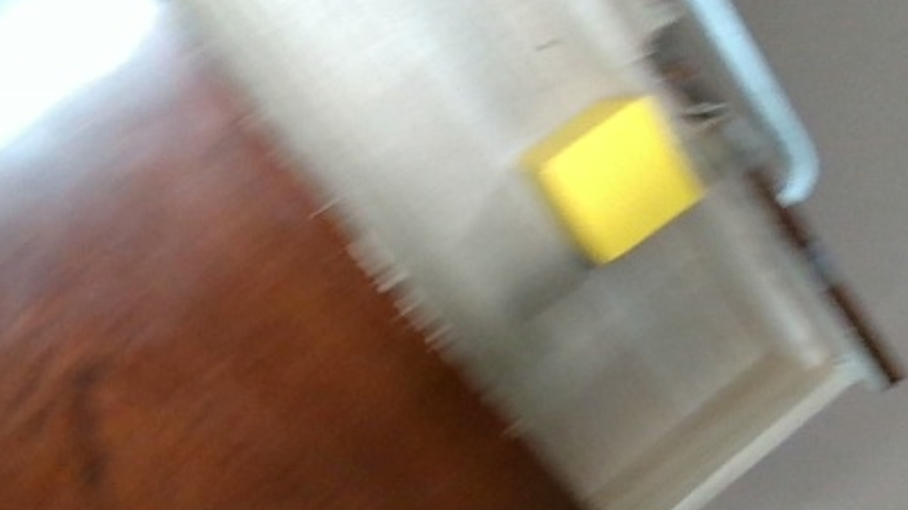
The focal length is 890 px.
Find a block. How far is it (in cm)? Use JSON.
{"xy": [614, 174], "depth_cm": 37.5}
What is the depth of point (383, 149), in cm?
39.2
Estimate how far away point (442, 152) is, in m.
0.40
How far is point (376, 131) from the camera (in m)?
0.39
